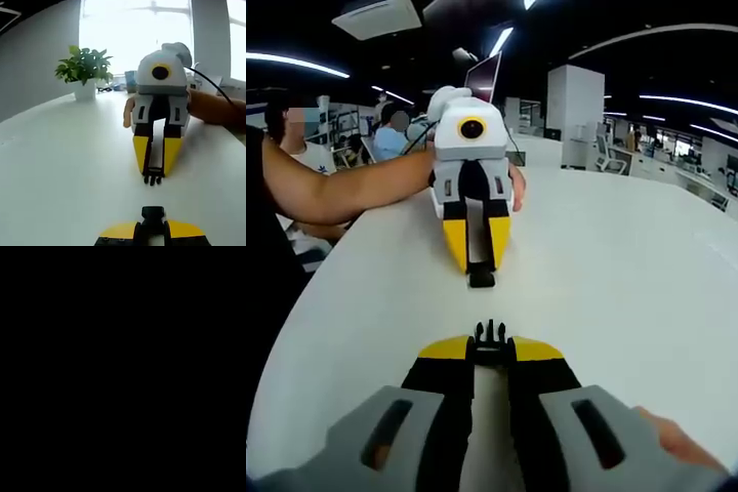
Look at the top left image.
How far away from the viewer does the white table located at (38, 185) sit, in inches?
6.6in
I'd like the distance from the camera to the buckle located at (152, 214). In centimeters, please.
10.7cm
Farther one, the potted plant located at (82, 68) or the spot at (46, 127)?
The potted plant located at (82, 68)
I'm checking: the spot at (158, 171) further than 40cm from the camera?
Nope
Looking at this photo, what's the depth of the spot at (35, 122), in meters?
0.552m
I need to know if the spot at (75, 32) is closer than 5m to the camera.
Yep
